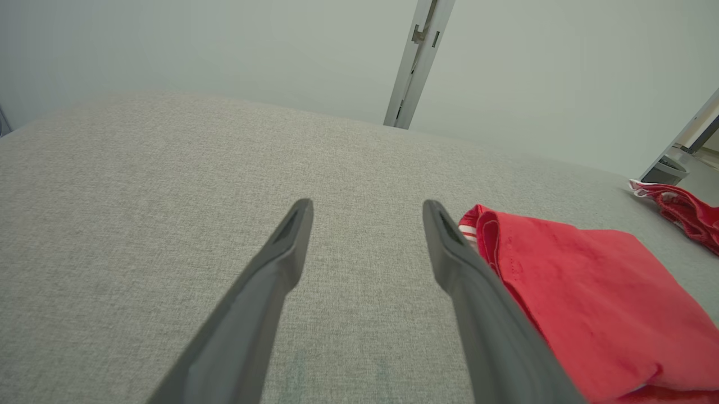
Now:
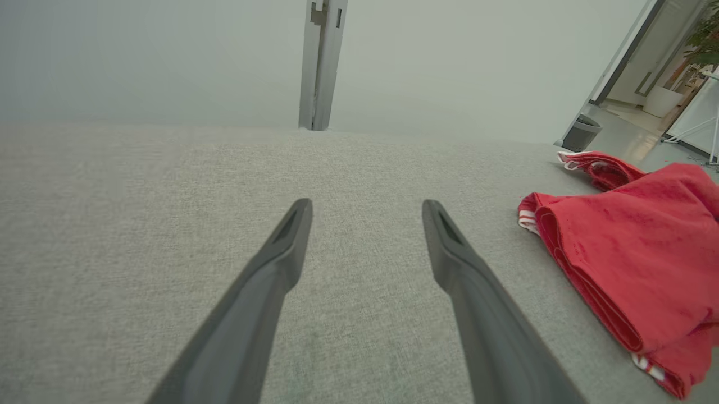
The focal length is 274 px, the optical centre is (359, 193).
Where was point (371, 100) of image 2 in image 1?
[450, 112]
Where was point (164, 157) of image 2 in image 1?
[309, 129]
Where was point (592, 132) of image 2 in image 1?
[676, 176]
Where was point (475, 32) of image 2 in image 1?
[561, 61]
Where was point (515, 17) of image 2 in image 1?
[605, 50]
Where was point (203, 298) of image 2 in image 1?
[351, 215]
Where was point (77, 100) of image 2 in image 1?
[220, 83]
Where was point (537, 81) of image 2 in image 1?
[620, 115]
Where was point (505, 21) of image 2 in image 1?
[593, 53]
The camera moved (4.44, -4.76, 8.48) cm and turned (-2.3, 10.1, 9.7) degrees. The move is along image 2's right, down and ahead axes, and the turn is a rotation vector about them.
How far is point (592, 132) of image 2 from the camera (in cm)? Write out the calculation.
Match in image 1: (676, 176)
Lens distortion: too large to triangulate
Depth by eye ≈ 111.6 cm
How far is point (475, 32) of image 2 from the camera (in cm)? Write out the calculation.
Match in image 1: (561, 61)
Lens distortion: small
Without the rotation = (561, 61) rotated by (2.3, -10.1, -9.7) degrees = (475, 35)
Shift in y = 35 - 32 = 3 px, too small to triangulate
Depth by eye ≈ 67.6 cm
